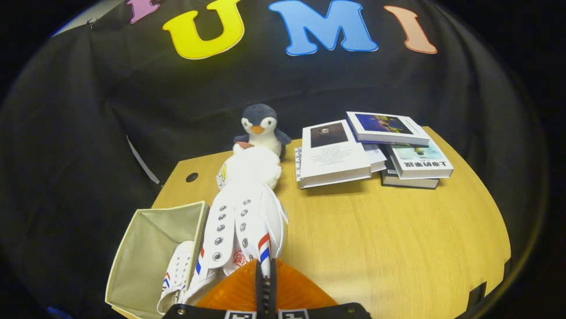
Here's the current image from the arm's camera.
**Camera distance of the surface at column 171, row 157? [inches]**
I'd say 35.9 inches.

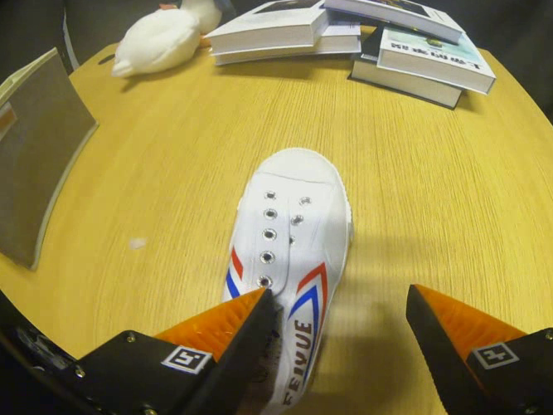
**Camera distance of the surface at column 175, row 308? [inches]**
I'd say 8.4 inches.

